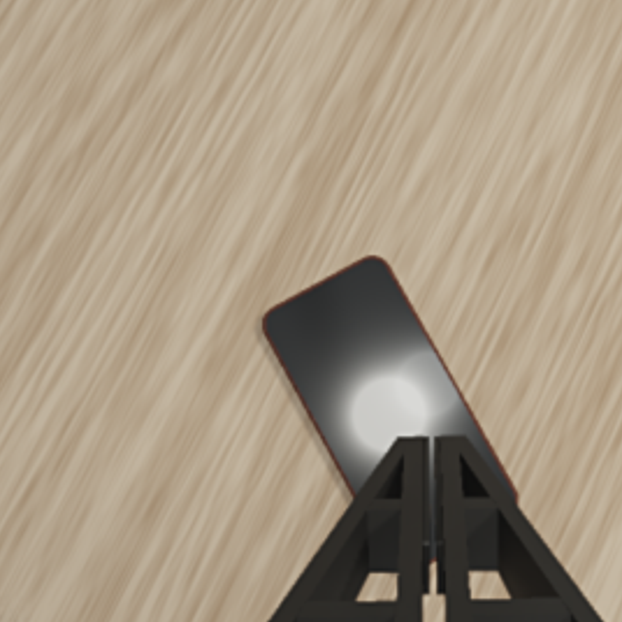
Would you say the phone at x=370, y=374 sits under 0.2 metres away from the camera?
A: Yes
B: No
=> B
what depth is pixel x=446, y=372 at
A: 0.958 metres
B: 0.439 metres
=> B
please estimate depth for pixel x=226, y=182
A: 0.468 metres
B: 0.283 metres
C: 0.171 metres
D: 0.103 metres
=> A
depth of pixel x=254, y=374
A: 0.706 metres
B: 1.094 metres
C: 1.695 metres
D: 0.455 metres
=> D
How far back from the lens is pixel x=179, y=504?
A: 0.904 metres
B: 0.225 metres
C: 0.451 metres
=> C
